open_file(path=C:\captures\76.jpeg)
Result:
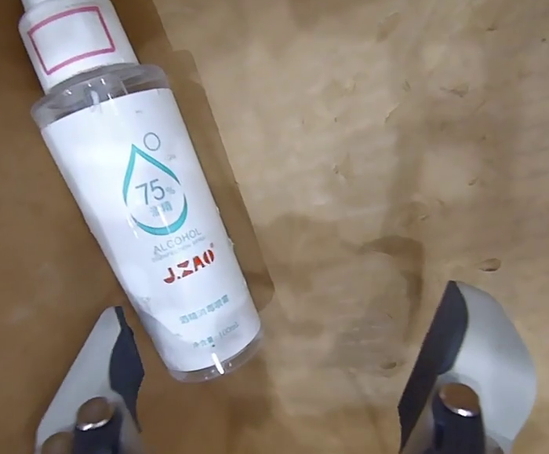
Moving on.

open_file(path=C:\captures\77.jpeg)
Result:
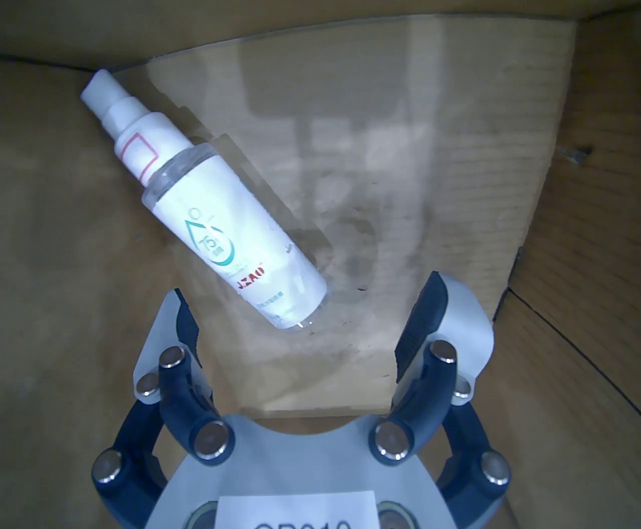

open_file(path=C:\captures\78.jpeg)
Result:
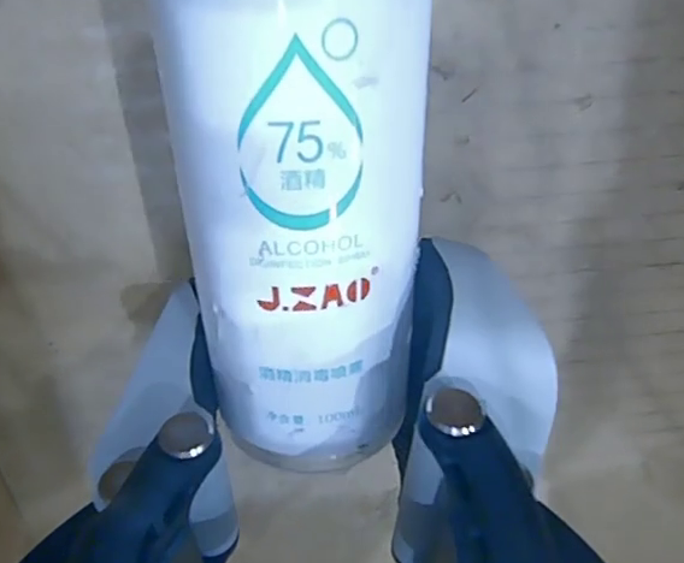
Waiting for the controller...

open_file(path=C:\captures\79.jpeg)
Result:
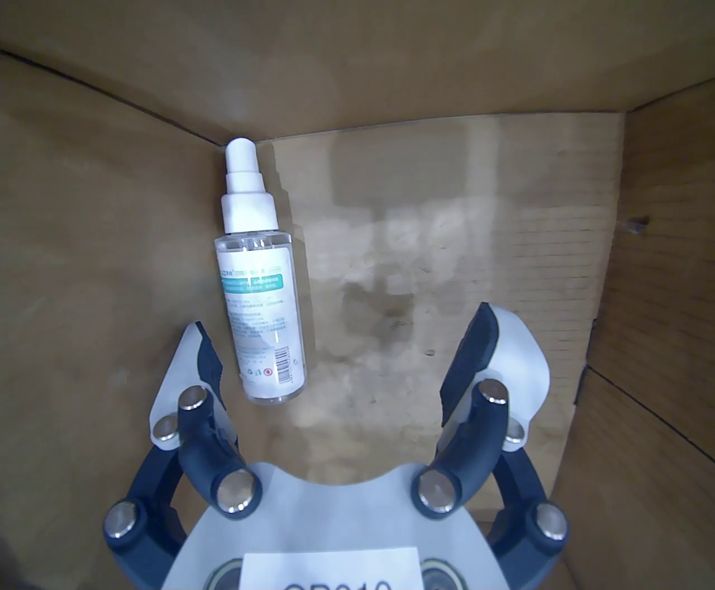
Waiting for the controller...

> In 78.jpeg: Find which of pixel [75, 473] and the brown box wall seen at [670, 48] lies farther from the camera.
pixel [75, 473]
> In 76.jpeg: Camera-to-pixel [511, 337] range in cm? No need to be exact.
about 8 cm
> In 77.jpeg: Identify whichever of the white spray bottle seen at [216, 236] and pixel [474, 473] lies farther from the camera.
the white spray bottle seen at [216, 236]
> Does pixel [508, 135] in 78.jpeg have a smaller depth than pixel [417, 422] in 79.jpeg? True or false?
true
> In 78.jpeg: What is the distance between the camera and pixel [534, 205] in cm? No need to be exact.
about 14 cm
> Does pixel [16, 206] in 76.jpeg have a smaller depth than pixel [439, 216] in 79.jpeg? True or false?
true
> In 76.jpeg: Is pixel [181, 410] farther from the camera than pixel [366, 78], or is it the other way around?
pixel [181, 410]
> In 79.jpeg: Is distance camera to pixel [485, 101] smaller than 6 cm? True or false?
false
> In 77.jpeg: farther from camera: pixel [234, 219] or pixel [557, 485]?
pixel [557, 485]
